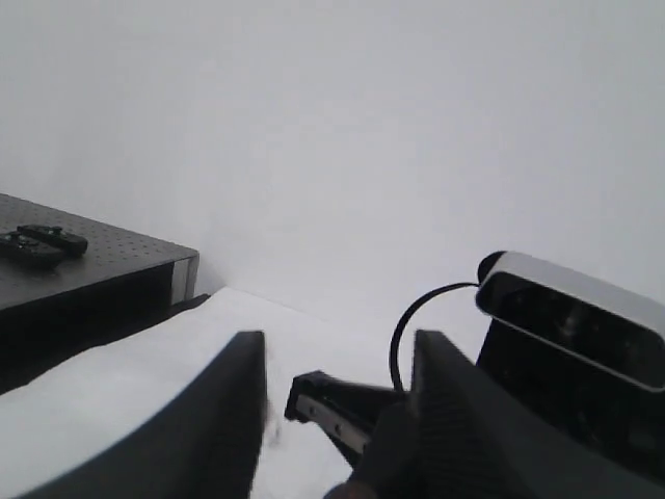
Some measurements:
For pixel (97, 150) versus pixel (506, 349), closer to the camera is pixel (506, 349).
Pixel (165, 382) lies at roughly 54.5 cm from the camera.
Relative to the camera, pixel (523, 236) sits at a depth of 69.6 cm.
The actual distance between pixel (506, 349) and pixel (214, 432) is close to 16.6 cm.
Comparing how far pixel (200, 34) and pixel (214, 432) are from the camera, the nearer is pixel (214, 432).
